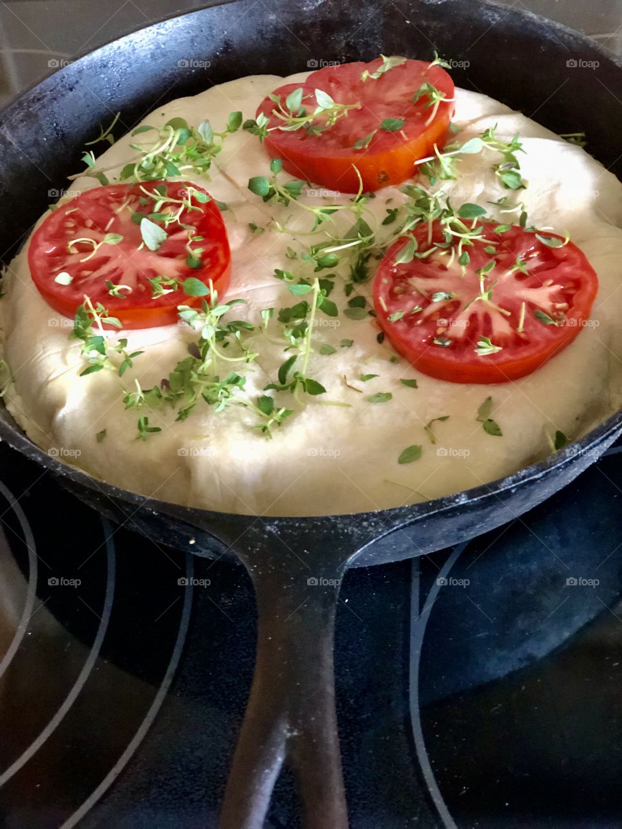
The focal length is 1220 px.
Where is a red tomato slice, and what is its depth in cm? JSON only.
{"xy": [466, 318], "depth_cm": 46.0}
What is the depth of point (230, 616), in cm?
47.6
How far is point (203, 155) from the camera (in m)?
0.547
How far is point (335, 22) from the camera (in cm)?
60.4
